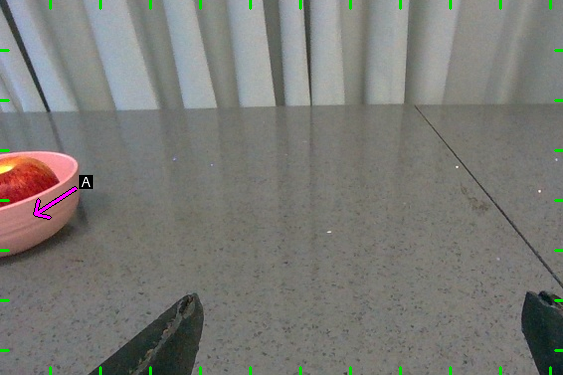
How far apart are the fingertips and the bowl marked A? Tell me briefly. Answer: 29.8 cm.
